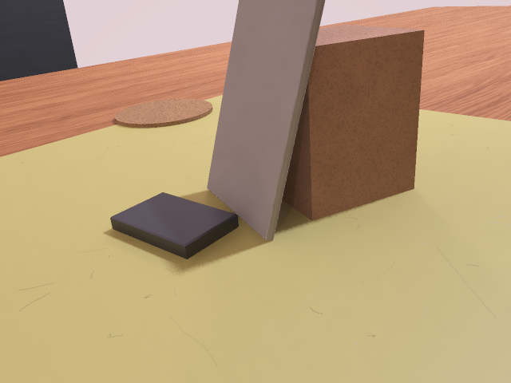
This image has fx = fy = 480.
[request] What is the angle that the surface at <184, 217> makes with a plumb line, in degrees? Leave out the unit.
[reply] 90
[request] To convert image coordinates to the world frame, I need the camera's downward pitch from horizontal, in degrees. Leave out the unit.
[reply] 24
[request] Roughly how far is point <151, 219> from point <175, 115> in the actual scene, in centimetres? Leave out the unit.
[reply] 24
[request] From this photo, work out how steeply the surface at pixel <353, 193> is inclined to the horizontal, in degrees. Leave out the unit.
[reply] 90
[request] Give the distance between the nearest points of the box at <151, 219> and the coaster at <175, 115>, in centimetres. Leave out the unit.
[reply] 18
